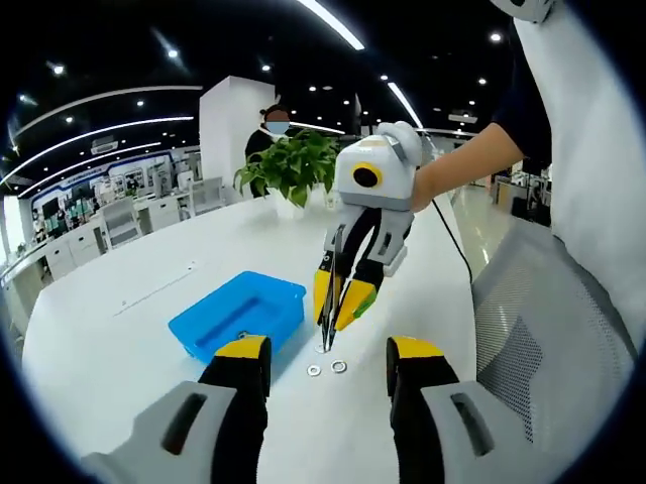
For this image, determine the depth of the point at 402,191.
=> around 18.2 centimetres
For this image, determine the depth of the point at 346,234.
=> around 21.4 centimetres
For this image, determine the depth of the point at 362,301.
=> around 17.0 centimetres
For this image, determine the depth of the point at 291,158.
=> around 66.1 centimetres
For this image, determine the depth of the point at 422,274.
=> around 40.2 centimetres
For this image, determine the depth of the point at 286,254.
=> around 51.9 centimetres
